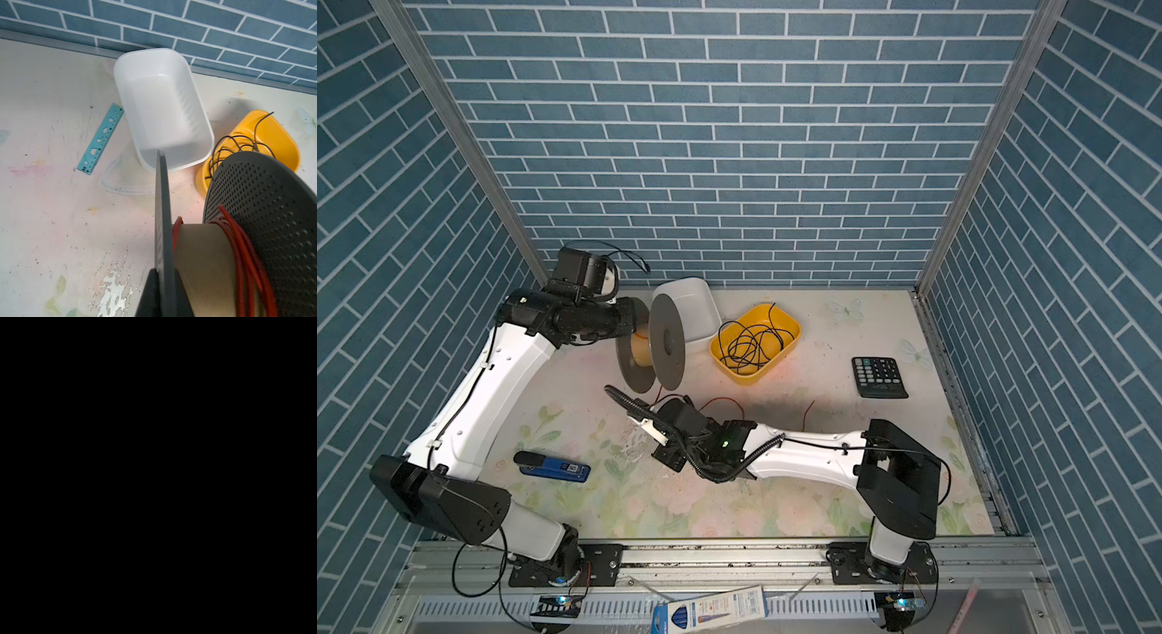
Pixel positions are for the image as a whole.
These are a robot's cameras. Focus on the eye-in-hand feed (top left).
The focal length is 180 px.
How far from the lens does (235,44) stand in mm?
452

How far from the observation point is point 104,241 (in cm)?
34.2

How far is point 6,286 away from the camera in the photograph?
0.969 ft

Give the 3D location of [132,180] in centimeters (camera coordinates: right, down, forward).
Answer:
(-5.5, 4.7, 38.1)

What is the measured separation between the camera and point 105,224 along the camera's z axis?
0.35m

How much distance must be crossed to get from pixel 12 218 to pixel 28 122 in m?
0.18

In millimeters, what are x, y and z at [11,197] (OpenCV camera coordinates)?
(-273, 67, 332)

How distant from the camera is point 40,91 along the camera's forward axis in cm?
39.4

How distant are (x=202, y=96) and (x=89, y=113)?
0.28m

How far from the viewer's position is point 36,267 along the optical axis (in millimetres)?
310

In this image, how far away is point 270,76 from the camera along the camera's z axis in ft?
1.80

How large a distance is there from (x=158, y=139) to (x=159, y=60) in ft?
0.54

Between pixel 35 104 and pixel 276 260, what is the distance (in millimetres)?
460

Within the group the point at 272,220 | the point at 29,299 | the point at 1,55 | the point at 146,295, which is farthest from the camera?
the point at 1,55

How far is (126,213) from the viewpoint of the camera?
0.36 metres

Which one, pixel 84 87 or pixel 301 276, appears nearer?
pixel 301 276
